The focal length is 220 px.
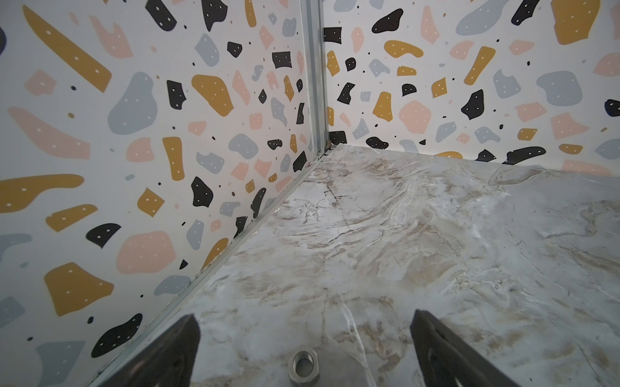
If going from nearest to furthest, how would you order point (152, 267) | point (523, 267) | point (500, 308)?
point (500, 308), point (523, 267), point (152, 267)

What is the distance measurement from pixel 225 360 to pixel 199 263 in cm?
16.8

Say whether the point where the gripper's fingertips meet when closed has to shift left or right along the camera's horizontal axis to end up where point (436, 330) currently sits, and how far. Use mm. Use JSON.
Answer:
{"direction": "right", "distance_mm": 47}

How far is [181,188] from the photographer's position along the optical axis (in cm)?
28.1

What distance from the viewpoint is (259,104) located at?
0.365m

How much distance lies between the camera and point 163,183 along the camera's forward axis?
0.859 ft

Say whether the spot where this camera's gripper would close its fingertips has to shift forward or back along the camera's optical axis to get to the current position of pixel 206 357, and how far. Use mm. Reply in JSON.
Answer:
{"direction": "forward", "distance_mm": 98}

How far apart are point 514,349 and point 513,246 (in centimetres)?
11.6

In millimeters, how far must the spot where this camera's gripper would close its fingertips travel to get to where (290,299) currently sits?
137

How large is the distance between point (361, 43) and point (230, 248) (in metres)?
0.420

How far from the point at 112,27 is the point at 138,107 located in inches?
2.48

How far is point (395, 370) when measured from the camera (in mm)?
168

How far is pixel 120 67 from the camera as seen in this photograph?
20.8cm

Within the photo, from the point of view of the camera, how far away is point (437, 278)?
223 mm

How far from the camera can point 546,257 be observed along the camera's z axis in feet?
0.741

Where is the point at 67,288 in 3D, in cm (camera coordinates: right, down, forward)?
(-22.5, 7.5, 20.4)

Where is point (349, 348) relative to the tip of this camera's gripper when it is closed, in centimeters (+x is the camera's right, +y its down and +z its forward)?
(3.8, 6.4, 9.0)

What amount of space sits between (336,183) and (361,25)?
269 mm

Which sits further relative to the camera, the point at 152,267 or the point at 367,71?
the point at 367,71

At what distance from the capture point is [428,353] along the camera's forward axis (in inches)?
3.17

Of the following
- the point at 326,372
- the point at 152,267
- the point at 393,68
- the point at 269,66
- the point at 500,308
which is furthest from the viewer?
the point at 393,68

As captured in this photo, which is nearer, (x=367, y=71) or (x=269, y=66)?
(x=269, y=66)

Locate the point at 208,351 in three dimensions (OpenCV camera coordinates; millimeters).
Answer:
(-88, 124, 195)

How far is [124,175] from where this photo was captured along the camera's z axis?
227 mm

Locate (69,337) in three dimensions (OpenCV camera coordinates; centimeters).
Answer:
(-23.2, 12.2, 21.1)

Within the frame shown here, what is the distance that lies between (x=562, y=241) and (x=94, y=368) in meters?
0.527

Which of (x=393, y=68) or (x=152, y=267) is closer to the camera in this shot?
(x=152, y=267)
